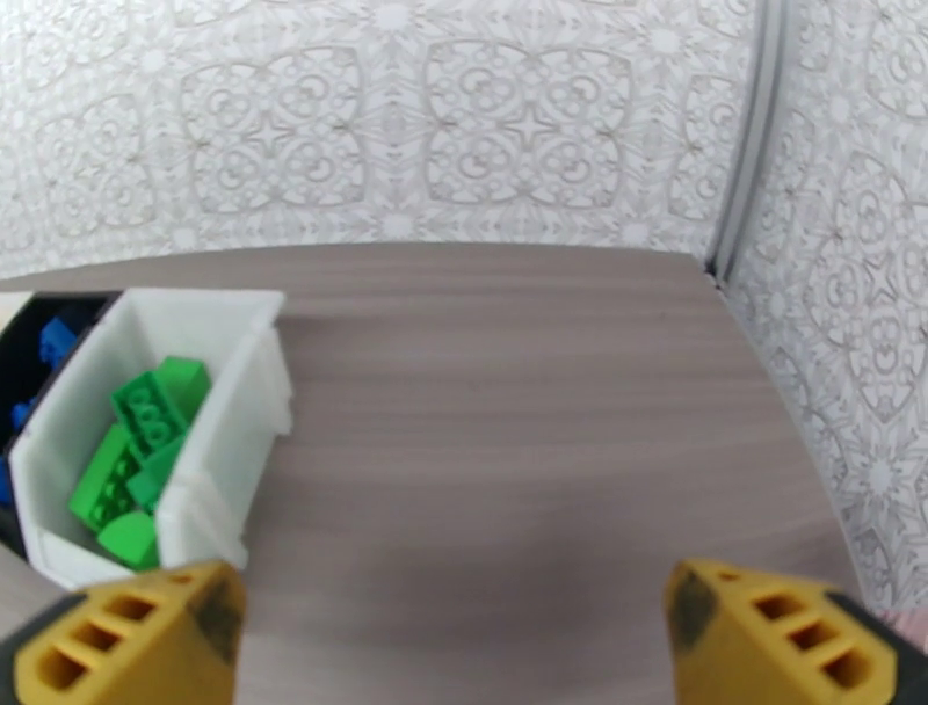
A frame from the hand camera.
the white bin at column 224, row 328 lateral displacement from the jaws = Left: 138 mm.
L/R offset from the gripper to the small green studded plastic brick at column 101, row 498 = Left: 191 mm.
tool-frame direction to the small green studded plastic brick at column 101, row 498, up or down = Down.
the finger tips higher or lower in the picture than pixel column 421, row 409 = Lower.
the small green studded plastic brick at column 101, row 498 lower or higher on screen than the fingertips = Higher.
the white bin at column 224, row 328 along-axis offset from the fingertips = 176 mm.
